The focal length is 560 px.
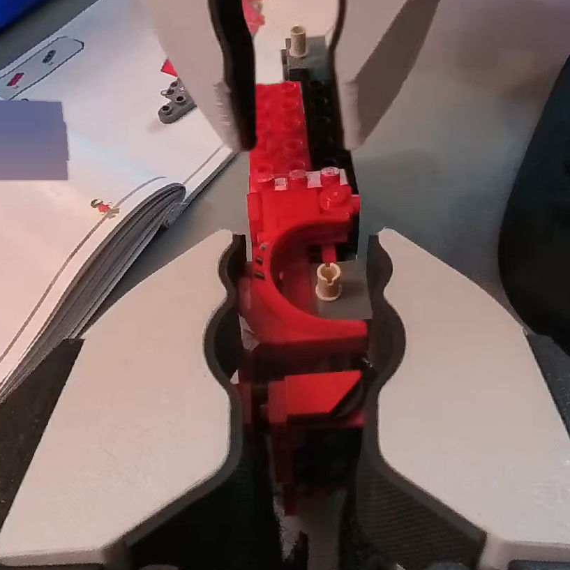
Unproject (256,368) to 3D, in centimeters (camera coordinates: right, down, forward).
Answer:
(-0.5, 1.7, 11.8)

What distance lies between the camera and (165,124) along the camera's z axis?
0.244 meters

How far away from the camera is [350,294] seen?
125 millimetres

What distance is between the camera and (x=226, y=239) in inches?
4.77

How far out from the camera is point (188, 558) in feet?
0.237

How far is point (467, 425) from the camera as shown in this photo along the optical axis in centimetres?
7.7

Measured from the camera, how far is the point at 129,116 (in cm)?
24.8

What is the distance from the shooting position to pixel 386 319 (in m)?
0.100

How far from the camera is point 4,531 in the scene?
6.7 cm

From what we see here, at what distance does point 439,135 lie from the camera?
0.768 feet
